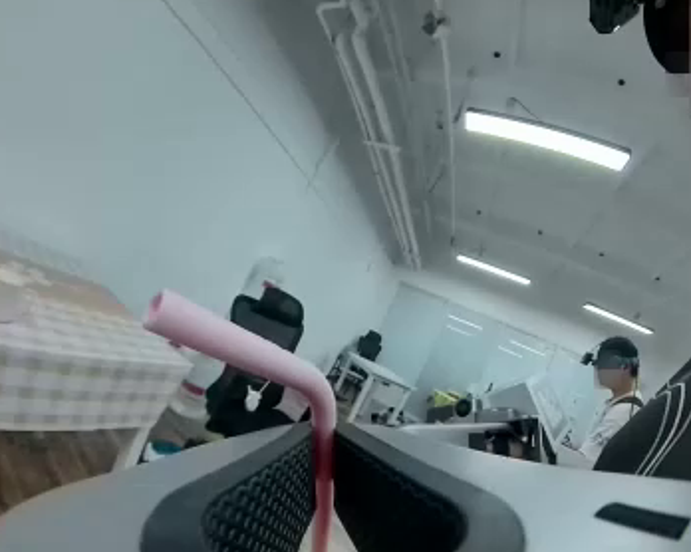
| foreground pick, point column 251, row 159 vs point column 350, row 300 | point column 251, row 159 |
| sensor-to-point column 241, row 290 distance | 2.3 m |
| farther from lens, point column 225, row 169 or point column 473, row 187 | point column 473, row 187 |
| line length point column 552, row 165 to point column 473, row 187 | 1.1 m |
